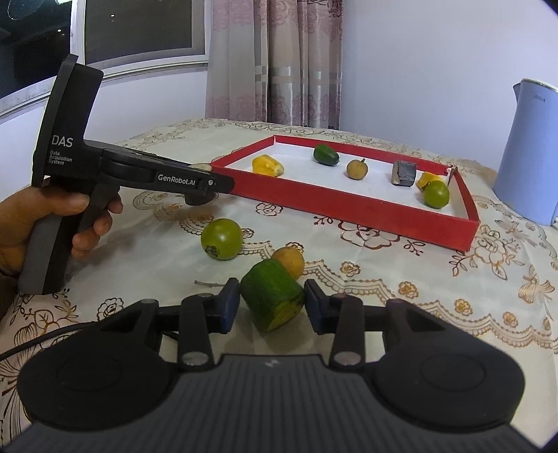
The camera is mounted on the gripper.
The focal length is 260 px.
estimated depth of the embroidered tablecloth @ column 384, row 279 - 0.193 m
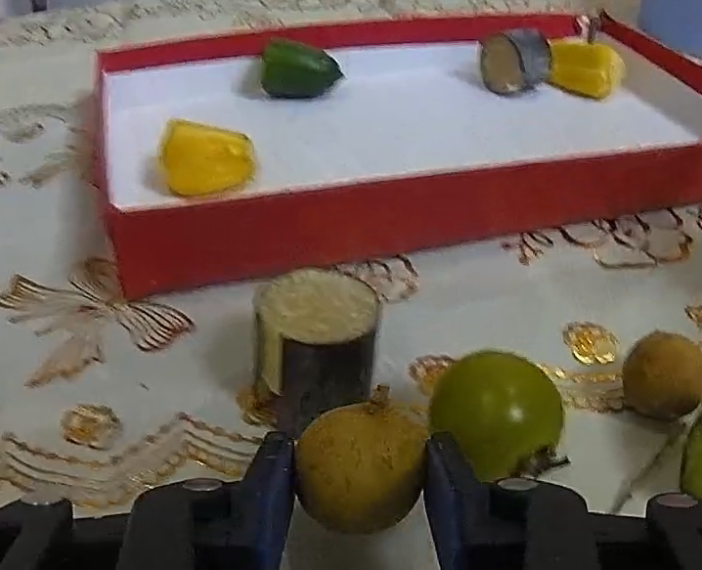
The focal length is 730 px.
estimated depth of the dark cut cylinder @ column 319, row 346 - 0.185 m
